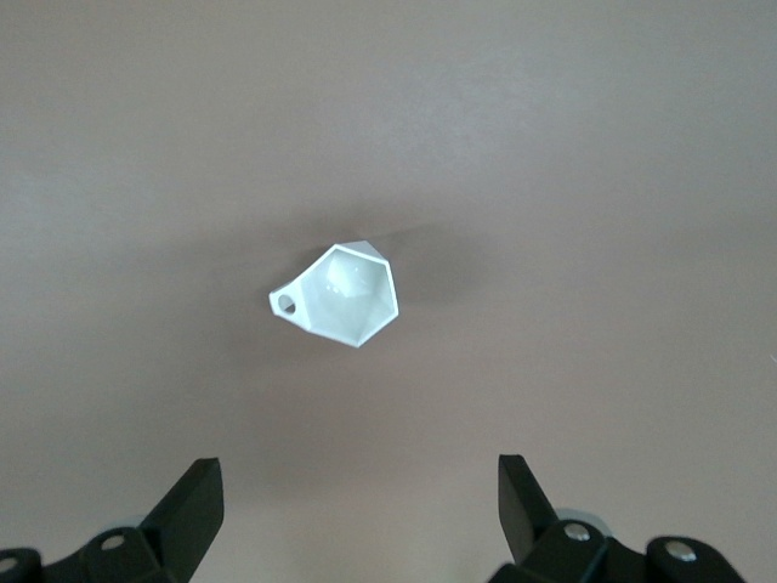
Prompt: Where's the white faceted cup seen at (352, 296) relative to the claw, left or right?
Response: left

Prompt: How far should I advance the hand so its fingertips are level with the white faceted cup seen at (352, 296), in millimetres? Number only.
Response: 294

